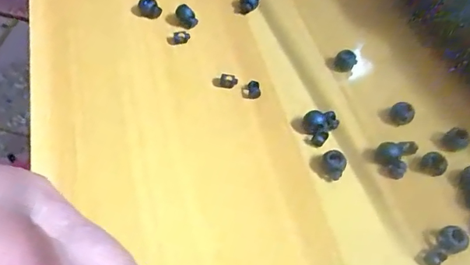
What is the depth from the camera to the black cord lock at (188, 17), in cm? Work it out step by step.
Edge pixels: (179, 4), (192, 28)
Real size across the line of sight ≈ 2.2 cm
Apparent size = √((192 - 179)² + (28 - 4)²) = 27 px
Focal length ≈ 440 px
Distance from the camera = focal length × real size / apparent size = 440 × 2.2 / 27 = 35.9 cm
